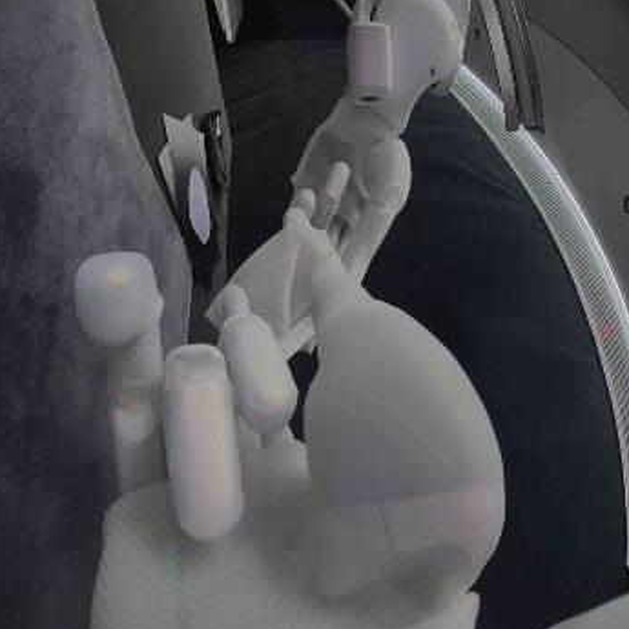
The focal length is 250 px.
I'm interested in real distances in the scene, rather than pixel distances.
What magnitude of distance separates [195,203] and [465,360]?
2.756 feet

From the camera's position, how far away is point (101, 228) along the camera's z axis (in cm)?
11.7

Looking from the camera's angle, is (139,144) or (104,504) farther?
(139,144)

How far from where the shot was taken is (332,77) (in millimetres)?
1557

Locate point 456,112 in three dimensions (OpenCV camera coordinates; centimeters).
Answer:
(109.3, -125.3, 147.4)

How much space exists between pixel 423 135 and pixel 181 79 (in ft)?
4.87

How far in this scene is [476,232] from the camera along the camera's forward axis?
3.171 feet

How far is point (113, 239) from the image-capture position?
0.13 meters

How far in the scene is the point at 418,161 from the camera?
3.830ft

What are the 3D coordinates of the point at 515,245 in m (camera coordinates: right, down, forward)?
(0.975, -0.282, 0.950)

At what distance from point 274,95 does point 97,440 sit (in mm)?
1813

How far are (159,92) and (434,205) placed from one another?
111.8 centimetres

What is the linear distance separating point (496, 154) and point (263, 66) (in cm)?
185.3

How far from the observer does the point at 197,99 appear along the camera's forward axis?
320mm

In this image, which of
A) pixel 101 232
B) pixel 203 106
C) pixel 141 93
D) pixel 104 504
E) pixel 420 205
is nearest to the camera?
pixel 104 504

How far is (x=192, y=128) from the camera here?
11.14 inches

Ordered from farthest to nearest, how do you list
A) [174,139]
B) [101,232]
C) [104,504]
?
[174,139]
[101,232]
[104,504]

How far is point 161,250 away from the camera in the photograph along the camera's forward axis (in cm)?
19.8

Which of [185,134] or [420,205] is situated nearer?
[185,134]

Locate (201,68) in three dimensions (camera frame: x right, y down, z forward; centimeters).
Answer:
(-20.0, -36.4, 33.4)

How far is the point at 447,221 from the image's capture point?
0.98 meters

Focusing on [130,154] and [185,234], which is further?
[185,234]

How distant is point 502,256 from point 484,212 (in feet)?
0.72
